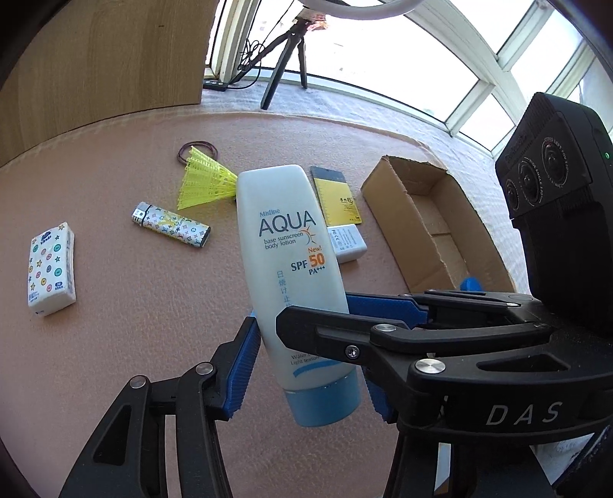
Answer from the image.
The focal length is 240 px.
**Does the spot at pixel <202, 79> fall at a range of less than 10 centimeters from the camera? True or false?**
False

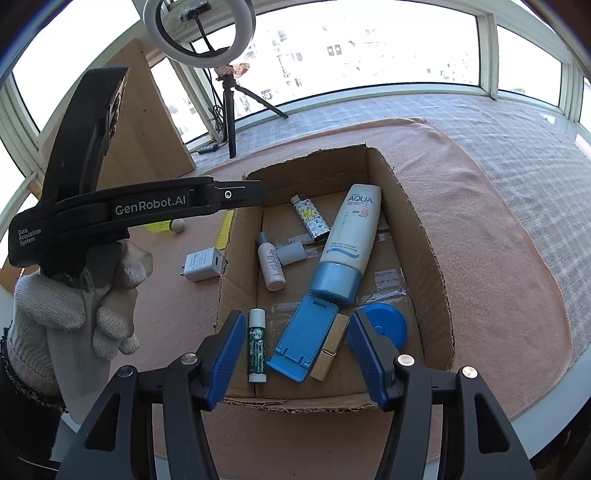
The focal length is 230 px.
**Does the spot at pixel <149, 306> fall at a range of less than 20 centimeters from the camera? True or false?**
False

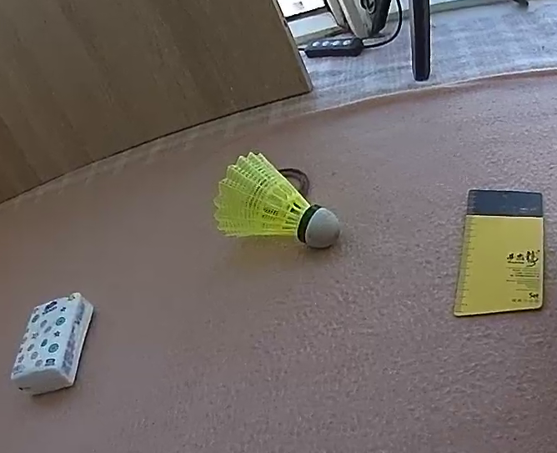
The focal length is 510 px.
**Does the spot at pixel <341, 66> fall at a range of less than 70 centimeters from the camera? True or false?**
True

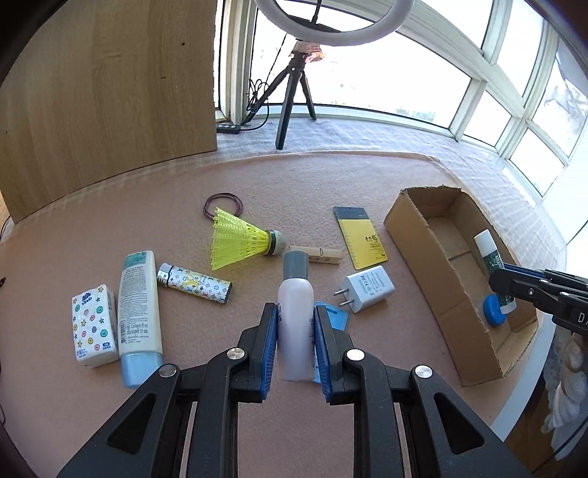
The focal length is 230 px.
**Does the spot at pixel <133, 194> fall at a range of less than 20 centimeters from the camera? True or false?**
False

